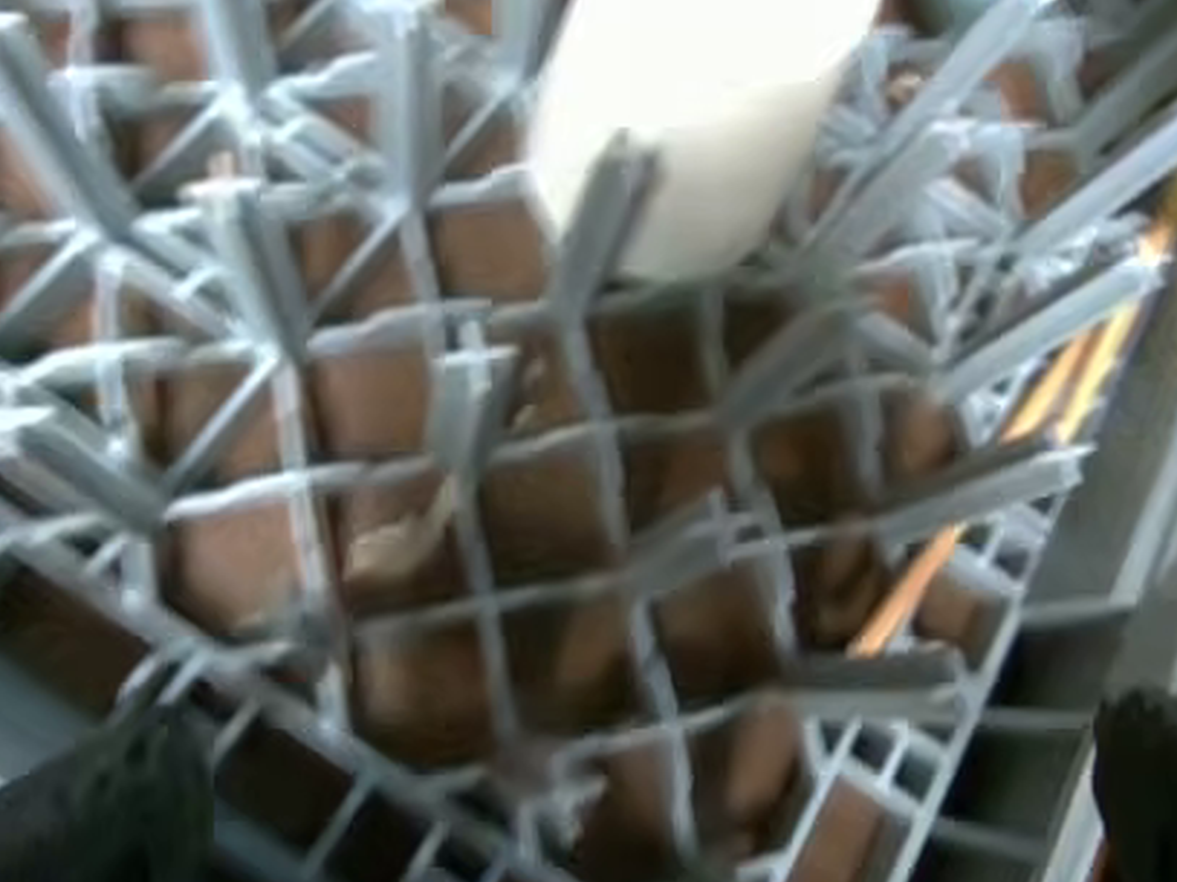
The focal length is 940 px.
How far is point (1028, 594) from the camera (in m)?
0.26
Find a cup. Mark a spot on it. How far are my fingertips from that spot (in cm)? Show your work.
Where the fingertips would meet: pixel (628, 749), depth ≈ 9.5 cm
Cup: pixel (704, 41), depth ≈ 18.0 cm
Forward = object depth - fingertip depth = 18.0 - 9.5 = 8.5 cm
Right of the fingertips ≈ 1.4 cm
Down from the fingertips ≈ -10.6 cm
Distance = √(forward² + right² + down²) = √(8.5² + 1.4² + (-10.6)²) = 13.7 cm
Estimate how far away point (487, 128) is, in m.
0.27
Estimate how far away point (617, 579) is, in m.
0.24
